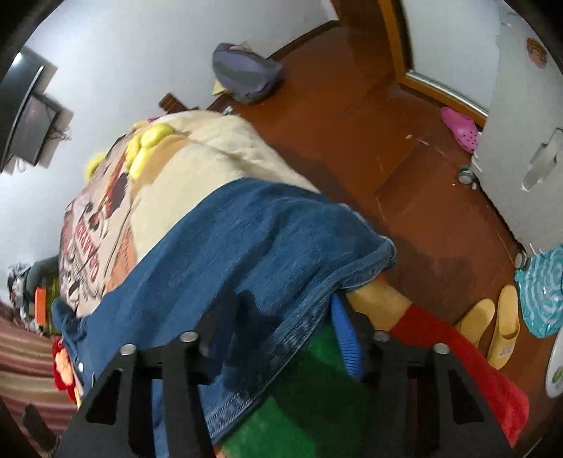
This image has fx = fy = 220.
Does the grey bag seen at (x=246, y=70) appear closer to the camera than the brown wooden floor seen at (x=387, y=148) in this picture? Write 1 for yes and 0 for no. 0
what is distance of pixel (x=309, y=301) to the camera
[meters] ~0.107m
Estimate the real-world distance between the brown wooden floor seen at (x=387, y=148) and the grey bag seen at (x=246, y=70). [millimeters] ~901mm
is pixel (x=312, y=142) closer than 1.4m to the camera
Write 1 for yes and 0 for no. 1
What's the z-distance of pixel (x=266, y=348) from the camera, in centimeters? ~9.9cm
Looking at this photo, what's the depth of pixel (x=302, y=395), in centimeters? ~8.6cm
